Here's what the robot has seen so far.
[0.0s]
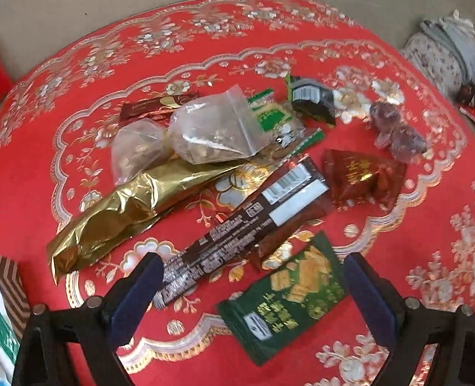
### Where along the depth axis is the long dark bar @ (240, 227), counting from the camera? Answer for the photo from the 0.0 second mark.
about 13.6 centimeters

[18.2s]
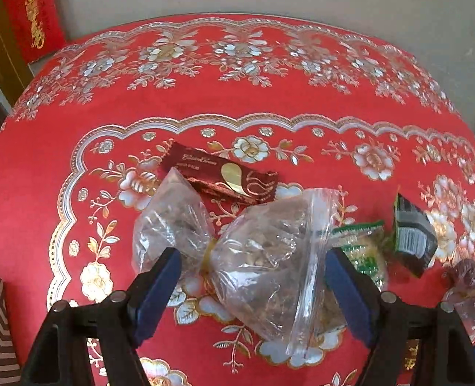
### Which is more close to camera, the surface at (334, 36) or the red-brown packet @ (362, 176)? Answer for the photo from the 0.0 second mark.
the red-brown packet @ (362, 176)

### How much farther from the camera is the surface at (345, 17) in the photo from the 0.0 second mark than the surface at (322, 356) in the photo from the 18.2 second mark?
25.8 centimeters

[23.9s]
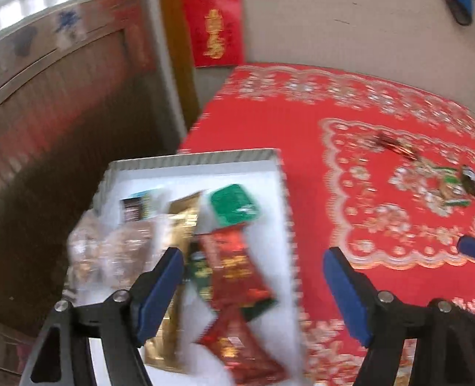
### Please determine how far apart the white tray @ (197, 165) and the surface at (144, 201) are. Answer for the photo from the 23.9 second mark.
about 8.1 centimeters

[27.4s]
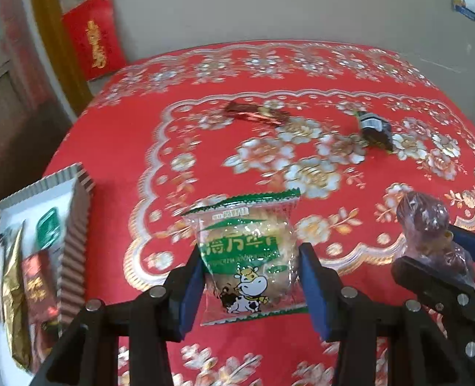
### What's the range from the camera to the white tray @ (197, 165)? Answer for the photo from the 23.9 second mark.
about 27.8 centimeters

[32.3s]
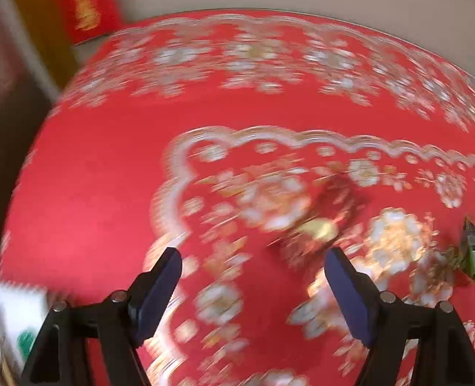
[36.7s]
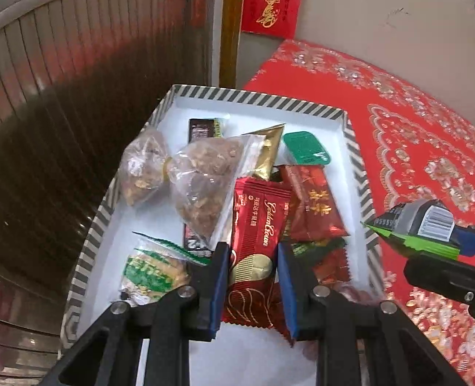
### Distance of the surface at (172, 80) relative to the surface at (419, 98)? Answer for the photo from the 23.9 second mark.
about 72.7 centimeters

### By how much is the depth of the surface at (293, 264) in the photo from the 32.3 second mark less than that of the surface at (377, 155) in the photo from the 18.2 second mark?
4.6 centimeters

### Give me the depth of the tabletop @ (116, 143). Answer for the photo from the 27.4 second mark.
about 28.6 centimeters

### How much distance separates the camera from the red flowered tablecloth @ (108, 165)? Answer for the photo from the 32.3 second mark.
about 17.8 centimeters

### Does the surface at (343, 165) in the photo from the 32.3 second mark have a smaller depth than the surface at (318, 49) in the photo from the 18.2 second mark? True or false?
true

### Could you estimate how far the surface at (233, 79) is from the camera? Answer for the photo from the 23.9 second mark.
about 50.9 centimeters

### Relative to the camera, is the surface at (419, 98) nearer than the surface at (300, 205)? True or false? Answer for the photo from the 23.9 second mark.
false

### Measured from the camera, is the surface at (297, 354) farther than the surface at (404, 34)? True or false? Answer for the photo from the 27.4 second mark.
false

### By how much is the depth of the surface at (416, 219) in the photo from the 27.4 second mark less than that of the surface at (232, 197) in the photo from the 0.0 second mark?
8.8 centimeters

